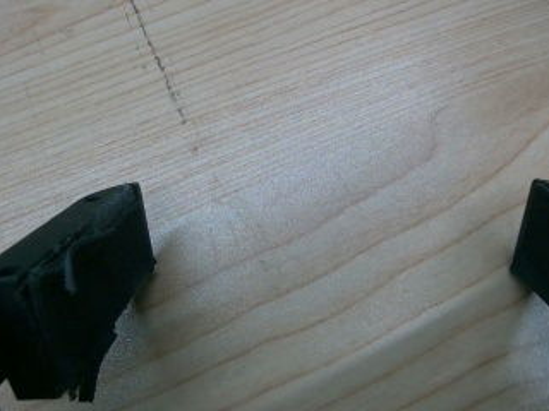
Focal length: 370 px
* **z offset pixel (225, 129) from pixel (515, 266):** 2.6 centimetres
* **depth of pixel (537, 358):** 8.5 centimetres
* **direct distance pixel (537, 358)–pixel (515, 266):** 2.3 centimetres
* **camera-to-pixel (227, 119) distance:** 11.9 centimetres
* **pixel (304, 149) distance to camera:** 11.3 centimetres
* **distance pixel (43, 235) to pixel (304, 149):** 7.0 centimetres
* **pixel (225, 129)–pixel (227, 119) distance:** 0.4 centimetres
